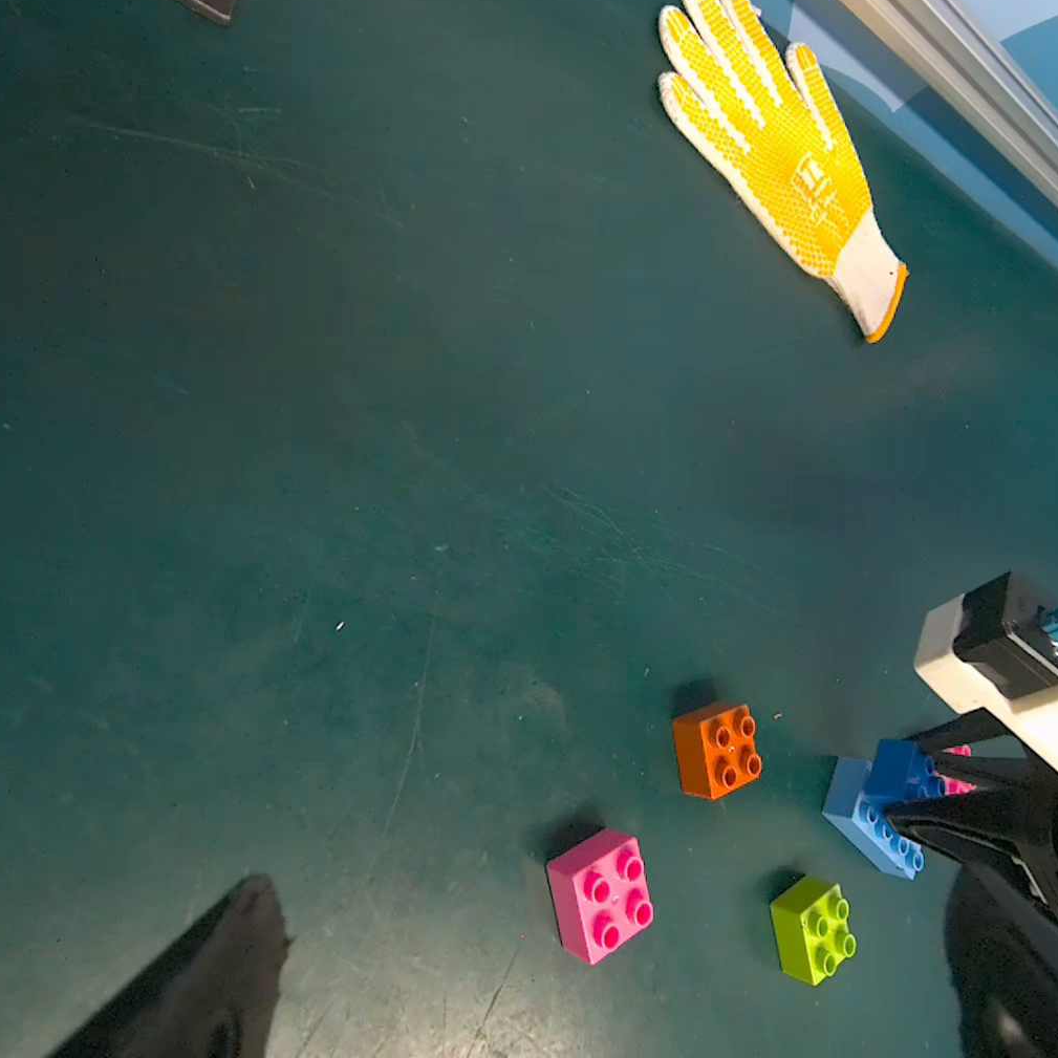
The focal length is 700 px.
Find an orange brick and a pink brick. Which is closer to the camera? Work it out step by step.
Orange brick: at (714, 732), depth ≈ 30.2 cm
Pink brick: at (596, 877), depth ≈ 25.5 cm
Comparison: 25.5 < 30.2
Closer: pink brick
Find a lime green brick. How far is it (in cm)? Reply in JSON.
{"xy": [812, 911], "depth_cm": 33.0}
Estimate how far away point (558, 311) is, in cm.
30.9
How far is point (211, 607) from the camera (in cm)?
21.1
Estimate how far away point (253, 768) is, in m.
0.211
